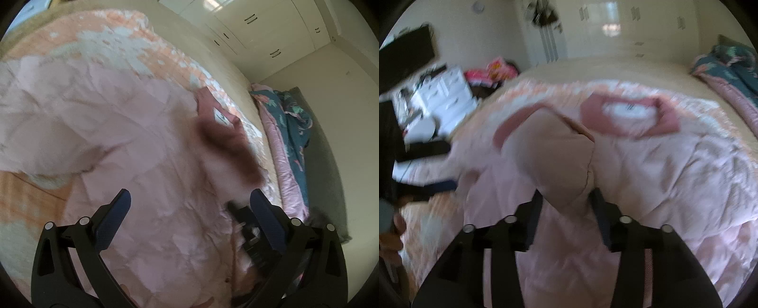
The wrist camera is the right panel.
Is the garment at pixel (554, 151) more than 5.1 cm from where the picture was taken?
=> yes
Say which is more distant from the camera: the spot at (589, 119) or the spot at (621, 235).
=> the spot at (589, 119)
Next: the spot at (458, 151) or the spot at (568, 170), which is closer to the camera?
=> the spot at (568, 170)
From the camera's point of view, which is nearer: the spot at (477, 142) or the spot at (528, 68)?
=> the spot at (477, 142)
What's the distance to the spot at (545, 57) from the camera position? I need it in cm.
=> 253.1 cm
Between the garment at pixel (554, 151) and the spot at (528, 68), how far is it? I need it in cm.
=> 328.2 cm
